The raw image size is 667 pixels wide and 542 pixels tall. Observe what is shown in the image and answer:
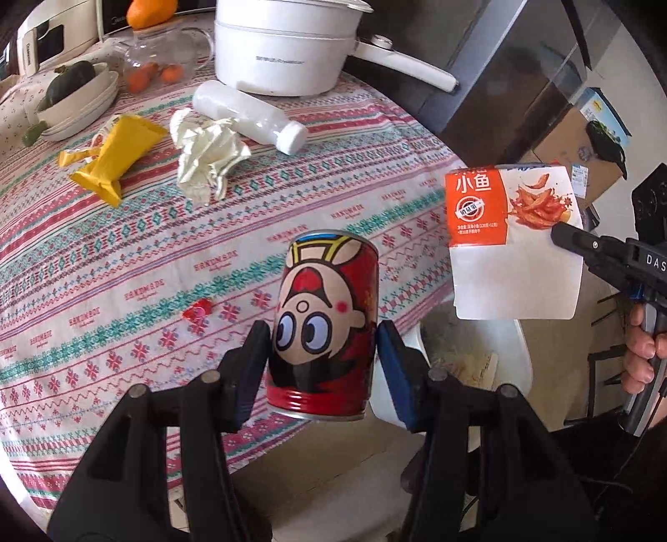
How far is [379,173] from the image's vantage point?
1.000 feet

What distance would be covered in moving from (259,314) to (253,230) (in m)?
0.080

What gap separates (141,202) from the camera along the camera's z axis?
213 millimetres

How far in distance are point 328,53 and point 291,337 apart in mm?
367

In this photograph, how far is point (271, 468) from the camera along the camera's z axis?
373 mm

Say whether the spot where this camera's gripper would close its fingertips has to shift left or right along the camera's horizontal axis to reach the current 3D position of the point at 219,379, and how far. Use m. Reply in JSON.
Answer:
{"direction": "left", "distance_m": 0.033}

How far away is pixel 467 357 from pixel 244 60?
62.9 cm

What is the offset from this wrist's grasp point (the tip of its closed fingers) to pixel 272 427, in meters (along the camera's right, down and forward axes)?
(-0.039, 0.095, 0.040)

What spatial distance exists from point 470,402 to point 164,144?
1.187ft

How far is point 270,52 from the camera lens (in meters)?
0.245

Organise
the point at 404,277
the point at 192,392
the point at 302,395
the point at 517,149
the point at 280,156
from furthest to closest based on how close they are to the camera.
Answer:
the point at 517,149 → the point at 280,156 → the point at 404,277 → the point at 302,395 → the point at 192,392

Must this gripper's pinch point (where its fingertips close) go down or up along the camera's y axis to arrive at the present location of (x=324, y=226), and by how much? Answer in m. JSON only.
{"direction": "up", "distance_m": 0.071}

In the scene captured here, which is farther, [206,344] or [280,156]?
[280,156]

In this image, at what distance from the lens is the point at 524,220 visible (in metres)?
0.151

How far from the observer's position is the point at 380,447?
0.437m

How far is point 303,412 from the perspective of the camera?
9.0cm

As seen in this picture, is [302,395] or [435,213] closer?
[302,395]

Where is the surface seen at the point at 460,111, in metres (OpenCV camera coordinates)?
(0.281, -0.308, 0.400)

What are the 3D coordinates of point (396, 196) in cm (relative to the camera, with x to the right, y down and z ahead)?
(8.9, -8.0, 29.3)

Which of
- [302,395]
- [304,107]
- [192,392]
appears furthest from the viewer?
[304,107]

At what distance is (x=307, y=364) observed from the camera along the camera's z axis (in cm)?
9.4

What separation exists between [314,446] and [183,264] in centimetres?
43.2

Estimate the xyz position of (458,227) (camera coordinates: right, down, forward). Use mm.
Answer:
(111, -29, 186)

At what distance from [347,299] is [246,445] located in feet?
0.519

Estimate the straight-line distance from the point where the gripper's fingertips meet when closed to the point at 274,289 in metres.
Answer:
0.093

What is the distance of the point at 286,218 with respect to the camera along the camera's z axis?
246 millimetres
